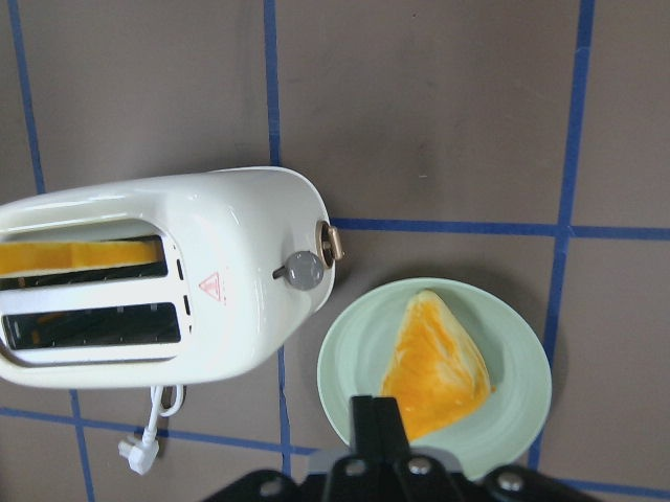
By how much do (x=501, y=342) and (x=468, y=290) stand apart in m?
0.06

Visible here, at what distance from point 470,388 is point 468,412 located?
24 millimetres

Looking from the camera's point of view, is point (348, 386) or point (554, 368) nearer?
point (554, 368)

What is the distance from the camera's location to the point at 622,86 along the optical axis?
352mm

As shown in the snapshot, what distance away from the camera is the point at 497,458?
43.1 centimetres

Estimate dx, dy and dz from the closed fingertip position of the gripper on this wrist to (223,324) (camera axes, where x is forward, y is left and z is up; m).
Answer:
(0.120, 0.077, 0.015)

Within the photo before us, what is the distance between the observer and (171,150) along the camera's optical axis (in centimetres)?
43.9

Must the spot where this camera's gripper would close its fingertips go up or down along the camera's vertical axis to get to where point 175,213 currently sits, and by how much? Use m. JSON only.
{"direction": "up", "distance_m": 0.078}

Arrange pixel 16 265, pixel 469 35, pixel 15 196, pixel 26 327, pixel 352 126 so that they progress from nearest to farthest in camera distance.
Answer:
pixel 16 265 → pixel 26 327 → pixel 469 35 → pixel 352 126 → pixel 15 196

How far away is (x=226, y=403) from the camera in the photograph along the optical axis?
0.50m

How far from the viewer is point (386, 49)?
0.38m

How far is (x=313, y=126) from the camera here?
406mm

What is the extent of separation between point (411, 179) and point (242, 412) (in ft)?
0.95

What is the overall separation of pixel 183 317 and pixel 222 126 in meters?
0.20

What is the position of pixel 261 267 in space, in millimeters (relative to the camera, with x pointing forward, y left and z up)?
(273, 43, -9)

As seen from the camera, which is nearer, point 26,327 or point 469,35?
point 26,327

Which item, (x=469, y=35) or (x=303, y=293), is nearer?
(x=303, y=293)

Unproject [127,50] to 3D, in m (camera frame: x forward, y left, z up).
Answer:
(0.423, 0.183, 0.175)

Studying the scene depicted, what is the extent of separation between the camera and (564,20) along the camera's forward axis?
34.9cm

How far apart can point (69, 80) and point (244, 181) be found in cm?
26.0

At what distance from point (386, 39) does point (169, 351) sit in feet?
0.91

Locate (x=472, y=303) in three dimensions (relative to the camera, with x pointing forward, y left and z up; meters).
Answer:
(0.406, -0.113, -0.044)

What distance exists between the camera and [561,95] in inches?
14.25

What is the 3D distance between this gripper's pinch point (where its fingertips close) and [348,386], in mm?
303

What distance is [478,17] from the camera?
36.0 centimetres

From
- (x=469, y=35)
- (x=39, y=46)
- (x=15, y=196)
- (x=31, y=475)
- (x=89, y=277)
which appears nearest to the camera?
(x=89, y=277)

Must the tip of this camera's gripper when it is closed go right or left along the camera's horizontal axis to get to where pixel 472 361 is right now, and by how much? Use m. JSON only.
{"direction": "right", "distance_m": 0.099}
